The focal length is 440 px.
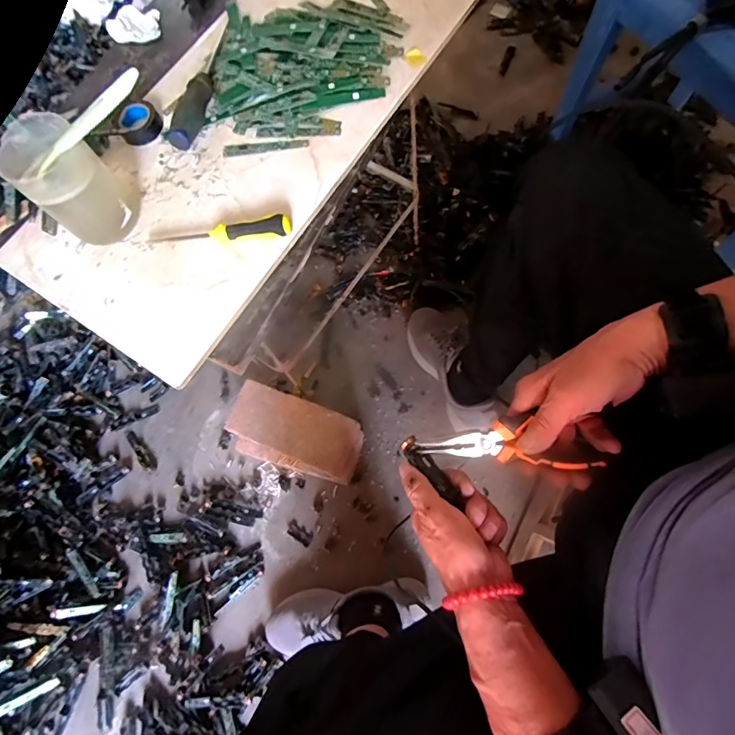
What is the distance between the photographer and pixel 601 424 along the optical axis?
369mm

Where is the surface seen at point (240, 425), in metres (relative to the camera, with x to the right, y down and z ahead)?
(-0.221, 0.101, 0.765)

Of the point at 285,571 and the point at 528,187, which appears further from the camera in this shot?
the point at 285,571

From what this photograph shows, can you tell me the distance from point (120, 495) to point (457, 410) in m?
0.644

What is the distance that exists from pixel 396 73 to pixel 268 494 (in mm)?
675

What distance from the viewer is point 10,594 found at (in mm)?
729

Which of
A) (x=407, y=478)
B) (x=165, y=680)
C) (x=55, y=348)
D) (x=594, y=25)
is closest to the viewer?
(x=407, y=478)

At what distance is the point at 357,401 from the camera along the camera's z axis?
0.847 meters

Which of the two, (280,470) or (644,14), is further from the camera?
(280,470)

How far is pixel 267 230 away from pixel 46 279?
243mm

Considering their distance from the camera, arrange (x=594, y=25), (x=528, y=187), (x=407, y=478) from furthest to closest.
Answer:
1. (x=594, y=25)
2. (x=528, y=187)
3. (x=407, y=478)

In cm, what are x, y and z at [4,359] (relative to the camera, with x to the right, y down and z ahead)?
(-75.1, -1.7, 91.3)

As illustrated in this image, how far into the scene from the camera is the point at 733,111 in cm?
49.8

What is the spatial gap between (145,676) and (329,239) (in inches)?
34.03

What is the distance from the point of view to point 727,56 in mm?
483

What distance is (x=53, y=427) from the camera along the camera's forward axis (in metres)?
0.847

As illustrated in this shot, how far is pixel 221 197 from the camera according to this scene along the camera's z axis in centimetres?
48.0

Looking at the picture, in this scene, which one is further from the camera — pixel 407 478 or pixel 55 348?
pixel 55 348

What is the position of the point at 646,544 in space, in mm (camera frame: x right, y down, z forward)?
(191, 122, 303)

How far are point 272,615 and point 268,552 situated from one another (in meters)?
0.101

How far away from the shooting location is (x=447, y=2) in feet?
1.740

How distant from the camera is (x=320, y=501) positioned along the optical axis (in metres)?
0.785

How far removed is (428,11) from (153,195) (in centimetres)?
39.2
